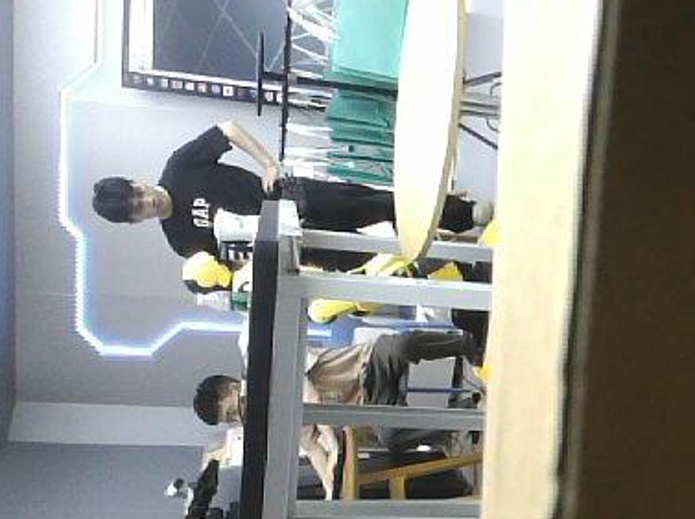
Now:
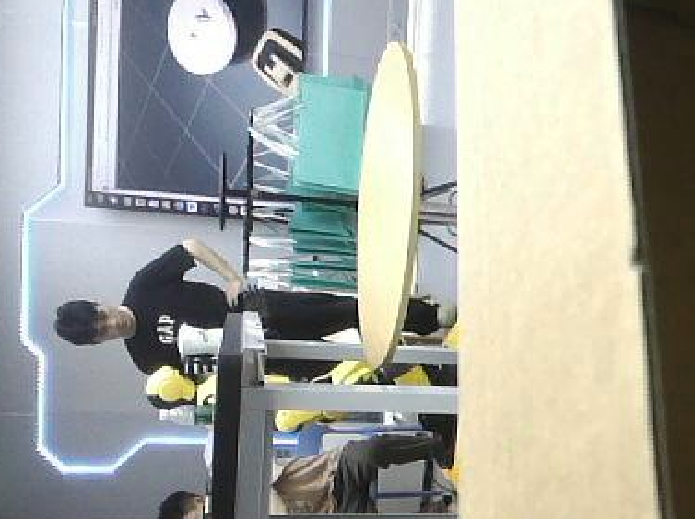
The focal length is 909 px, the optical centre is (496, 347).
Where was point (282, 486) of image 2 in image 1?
[316, 376]
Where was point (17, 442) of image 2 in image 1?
[57, 321]
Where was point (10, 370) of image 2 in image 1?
[49, 250]
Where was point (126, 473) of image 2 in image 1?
[164, 356]
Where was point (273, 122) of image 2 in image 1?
[312, 3]
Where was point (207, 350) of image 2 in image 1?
[243, 236]
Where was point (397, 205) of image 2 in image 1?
[437, 95]
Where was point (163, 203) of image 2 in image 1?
[199, 86]
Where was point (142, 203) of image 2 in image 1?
[179, 85]
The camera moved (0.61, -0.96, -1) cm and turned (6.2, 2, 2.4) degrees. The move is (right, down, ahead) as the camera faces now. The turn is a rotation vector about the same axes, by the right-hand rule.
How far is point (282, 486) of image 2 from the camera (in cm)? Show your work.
In image 1: (316, 376)
Lens distortion: small
Corrected for the turn = (316, 376) rotated by (-6.2, -2, -2.4) degrees = (284, 484)
Shift in x = 284 - 282 = 2 px, too small to triangulate
Estimated depth ~ 370.6 cm
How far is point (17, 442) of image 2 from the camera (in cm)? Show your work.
In image 1: (57, 321)
Lens distortion: small
Corrected for the turn = (57, 321) rotated by (-6.2, -2, -2.4) degrees = (17, 439)
Shift in y = 439 - 442 = -3 px, too small to triangulate
Estimated depth ~ 527.6 cm
